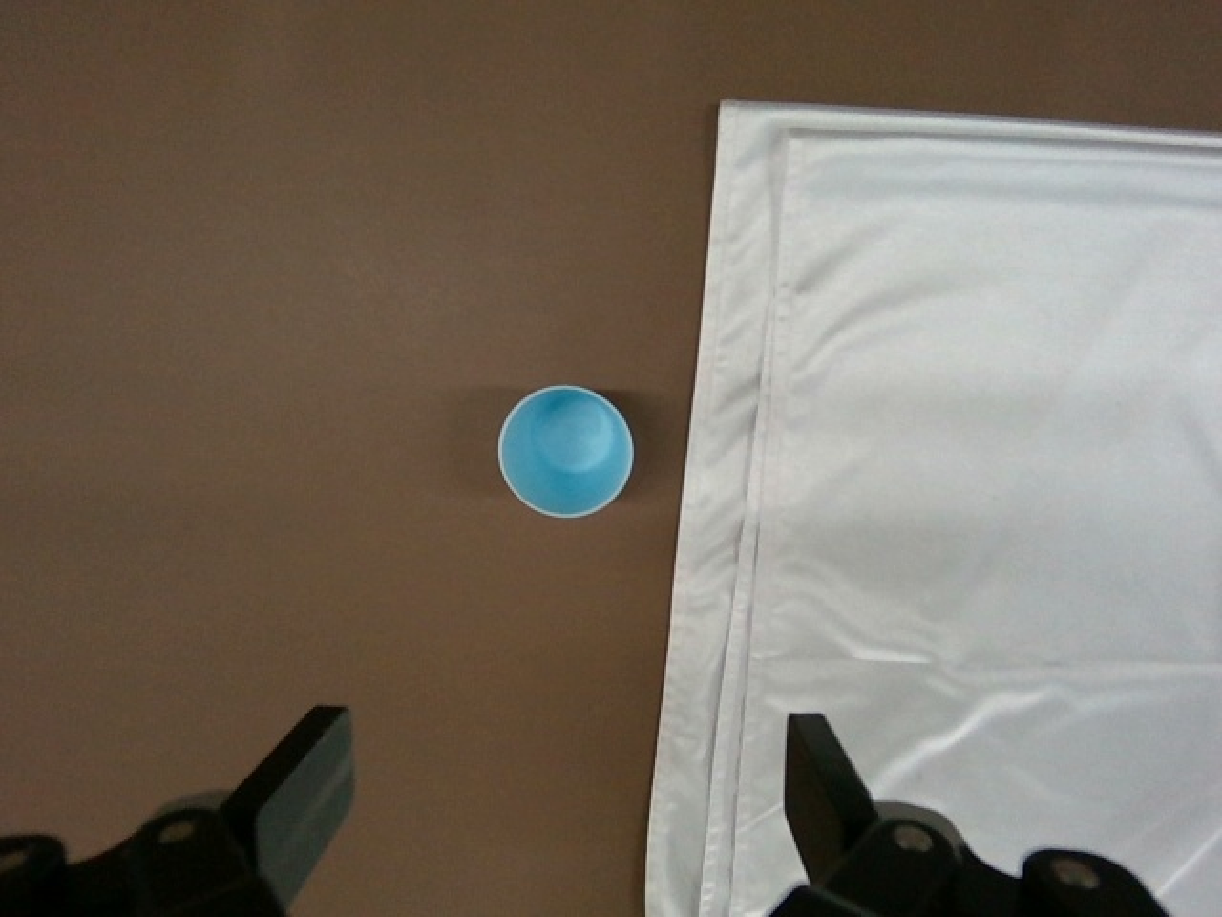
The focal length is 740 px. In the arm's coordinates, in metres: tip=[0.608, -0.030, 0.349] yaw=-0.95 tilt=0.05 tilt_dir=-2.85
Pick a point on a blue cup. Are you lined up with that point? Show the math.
Blue cup: at (566, 440)
Spot straight below the gripper: (606, 510)
Error right in the picture ≈ -0.028 m
Error up in the picture ≈ 0.036 m
Picture right, in the arm's axes = (cos(yaw), sin(yaw)) = (cos(-0.95), sin(-0.95)) = (0.582, -0.813)
Picture up, in the arm's axes = (-sin(yaw), cos(yaw)) = (0.813, 0.582)
Move = error right × picture right + error up × picture up = -0.028 × (0.582, -0.813) + 0.036 × (0.813, 0.582) = (0.013, 0.044) m
New position = tip + move = (0.608, -0.030) + (0.013, 0.044) = (0.621, 0.014) m
Length of the move = √(0.013² + 0.044²) = 0.046 m
Lined up (within 0.02 m)? 0.046 ≥ 0.02, so no
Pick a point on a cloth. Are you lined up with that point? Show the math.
Cloth: at (951, 516)
Spot straight below the gripper: (606, 510)
Error right in the picture ≈ 0.236 m
Error up in the picture ≈ -0.022 m
Picture right, in the arm's axes = (cos(yaw), sin(yaw)) = (cos(-0.95), sin(-0.95)) = (0.582, -0.813)
Picture up, in the arm's axes = (-sin(yaw), cos(yaw)) = (0.813, 0.582)
Move = error right × picture right + error up × picture up = 0.236 × (0.582, -0.813) + (-0.022) × (0.813, 0.582) = (0.119, -0.205) m
New position = tip + move = (0.608, -0.030) + (0.119, -0.205) = (0.727, -0.235) m
Length of the move = √(0.119² + (-0.205)²) = 0.237 m
Lined up (within 0.02 m)? 0.237 ≥ 0.02, so no
